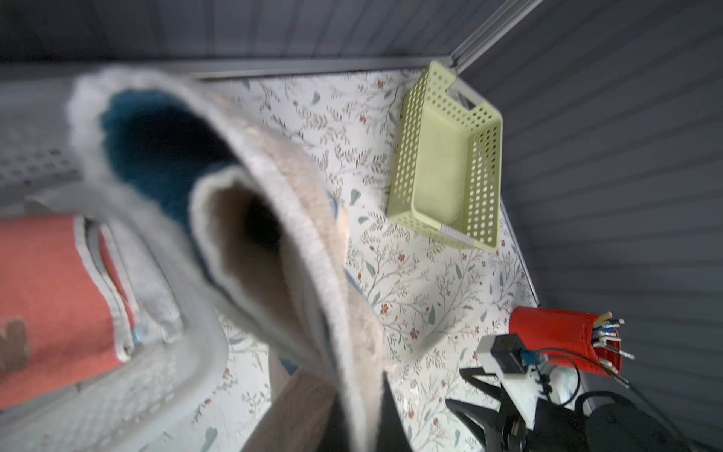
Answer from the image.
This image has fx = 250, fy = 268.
[INFO] the surface at (500, 38) vs the surface at (465, 325) nearer camera: the surface at (465, 325)
[INFO] the surface at (409, 45) depth: 55 cm
[INFO] distance camera to the surface at (570, 204): 59 cm
[INFO] camera depth of the surface at (434, 159): 53 cm
[INFO] viewer distance to the surface at (518, 75): 59 cm
[INFO] Distance (the surface at (465, 325), the surface at (500, 38)): 62 cm
